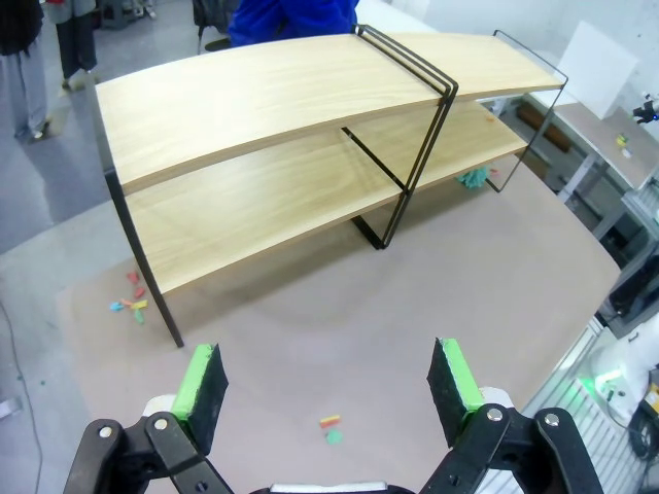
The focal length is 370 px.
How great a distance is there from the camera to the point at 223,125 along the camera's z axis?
0.337 metres

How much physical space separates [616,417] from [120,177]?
1.122 meters

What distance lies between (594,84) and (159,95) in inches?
87.27

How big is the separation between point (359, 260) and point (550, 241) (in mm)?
512

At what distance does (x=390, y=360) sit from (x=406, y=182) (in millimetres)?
295

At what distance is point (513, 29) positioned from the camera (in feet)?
7.101

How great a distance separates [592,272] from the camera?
79.3cm

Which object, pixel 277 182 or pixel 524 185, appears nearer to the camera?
pixel 277 182

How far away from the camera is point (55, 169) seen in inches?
65.86

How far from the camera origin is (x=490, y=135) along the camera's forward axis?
0.746 m

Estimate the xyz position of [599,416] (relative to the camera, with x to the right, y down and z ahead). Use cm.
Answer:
(68.8, 41.7, 70.6)

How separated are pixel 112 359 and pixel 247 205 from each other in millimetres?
328

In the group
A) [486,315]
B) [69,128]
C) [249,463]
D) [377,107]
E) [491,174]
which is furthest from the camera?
[69,128]

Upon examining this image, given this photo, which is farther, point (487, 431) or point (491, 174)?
point (491, 174)

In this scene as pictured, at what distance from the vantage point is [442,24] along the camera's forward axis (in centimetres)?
198.3

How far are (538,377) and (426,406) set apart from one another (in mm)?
245

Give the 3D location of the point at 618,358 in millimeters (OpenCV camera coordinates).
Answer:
(705, 259, 691)

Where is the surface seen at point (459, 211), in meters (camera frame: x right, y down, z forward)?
(0.299, -0.094, 0.818)

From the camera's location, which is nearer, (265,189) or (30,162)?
(265,189)

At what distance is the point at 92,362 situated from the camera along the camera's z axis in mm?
495

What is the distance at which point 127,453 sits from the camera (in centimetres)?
8.0

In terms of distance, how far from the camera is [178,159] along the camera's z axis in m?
0.302

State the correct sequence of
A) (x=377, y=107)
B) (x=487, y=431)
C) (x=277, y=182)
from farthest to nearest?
(x=277, y=182)
(x=377, y=107)
(x=487, y=431)
